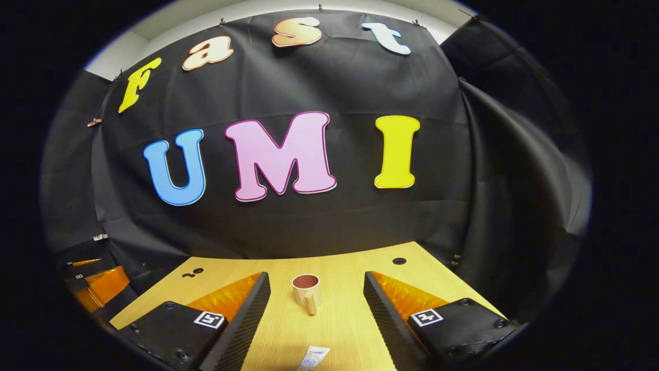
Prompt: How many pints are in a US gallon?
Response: 8 pints

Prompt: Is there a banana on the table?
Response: No, there's no banana on the table.

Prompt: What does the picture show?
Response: A two-jawed gripper faces a cup on a wooden table, with colorful letters spelling "Fast UMI" on a black cloth behind it.

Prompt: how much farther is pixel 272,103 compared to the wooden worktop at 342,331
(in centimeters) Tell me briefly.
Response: I'd say 23.8 cm.

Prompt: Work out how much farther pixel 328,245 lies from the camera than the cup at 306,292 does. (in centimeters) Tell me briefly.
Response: I'd say 32.2 cm.

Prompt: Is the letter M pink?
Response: Yes, it's pink.

